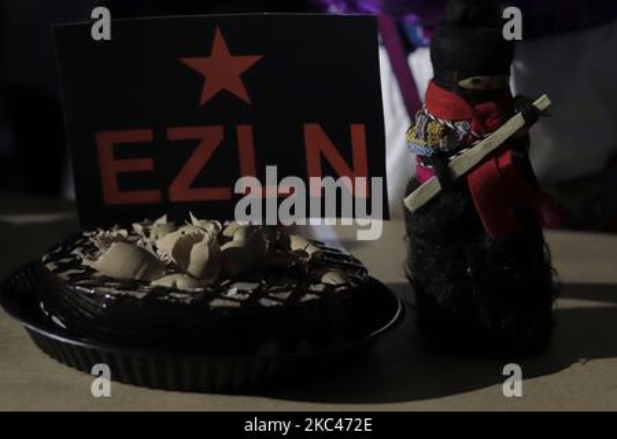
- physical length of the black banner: 0.21 meters
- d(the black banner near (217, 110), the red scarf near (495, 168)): 0.21 meters
